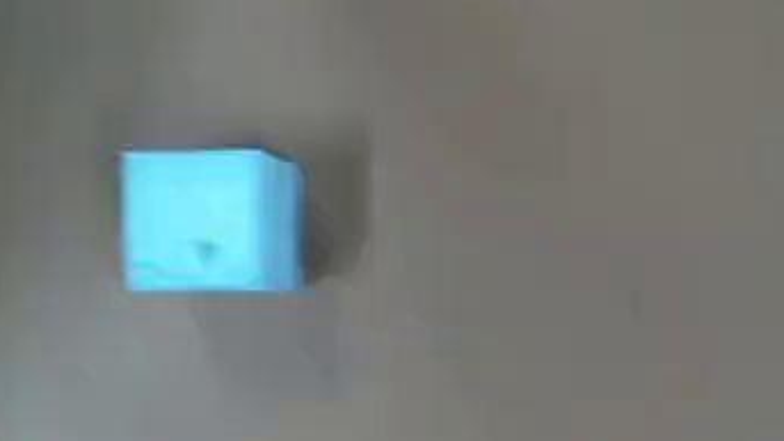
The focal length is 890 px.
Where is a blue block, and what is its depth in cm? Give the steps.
Position in the image: (211, 215)
Endpoints: (122, 220), (300, 220)
Apparent size = 300 - 122 = 178 px
Real size: about 7.9 cm
Distance from the camera = focal length * real size / apparent size = 890 * 7.9 / 178 = 39.5 cm
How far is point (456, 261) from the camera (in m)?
0.43
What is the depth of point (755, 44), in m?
0.42
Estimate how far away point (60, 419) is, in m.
0.44
